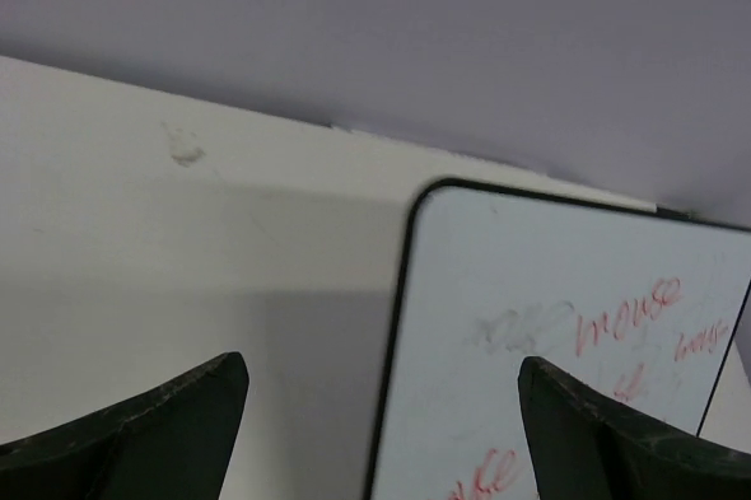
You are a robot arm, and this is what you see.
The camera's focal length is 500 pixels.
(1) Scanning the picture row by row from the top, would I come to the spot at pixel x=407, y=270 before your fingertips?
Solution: Yes.
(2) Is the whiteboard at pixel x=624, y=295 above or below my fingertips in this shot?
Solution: Above.
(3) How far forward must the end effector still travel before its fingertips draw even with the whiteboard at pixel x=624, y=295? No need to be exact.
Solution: 0.16 meters.
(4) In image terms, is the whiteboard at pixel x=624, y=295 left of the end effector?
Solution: No.
